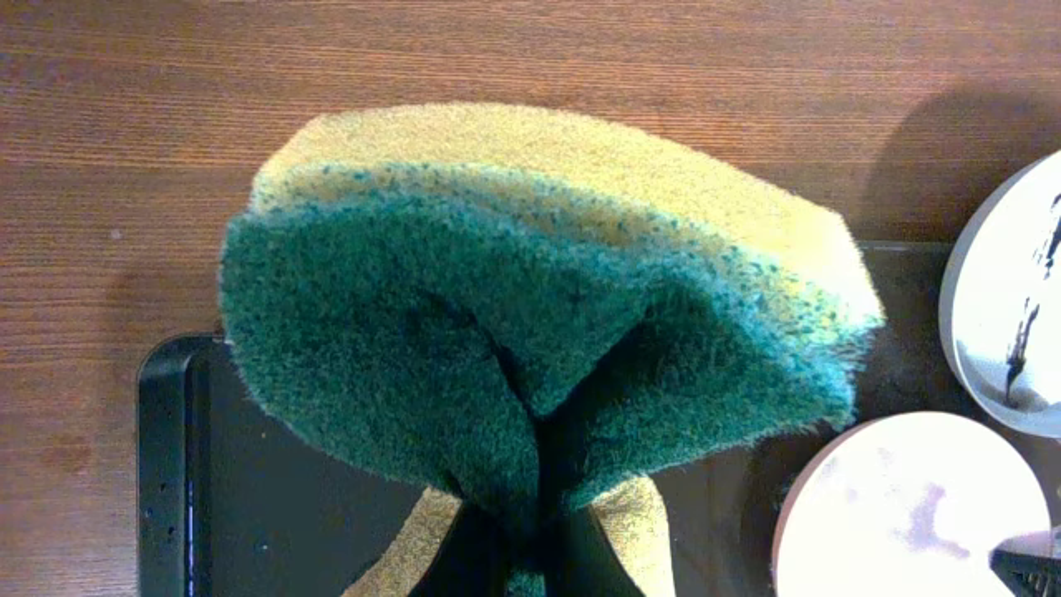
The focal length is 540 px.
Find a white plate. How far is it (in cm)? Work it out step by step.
Position in the image: (1000, 296)
Opposite edges: (1000, 188), (1000, 420)
Apparent span = 420 - 188 = 232 px
Real span: about 14.9 cm
Depth = focal length * real span / apparent span = 540 * 14.9 / 232 = 34.7 cm
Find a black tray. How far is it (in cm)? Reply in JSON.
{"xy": [271, 523], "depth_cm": 30.4}
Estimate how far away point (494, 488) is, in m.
0.071
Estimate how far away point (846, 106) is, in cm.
34.1
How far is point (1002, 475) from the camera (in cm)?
33.2
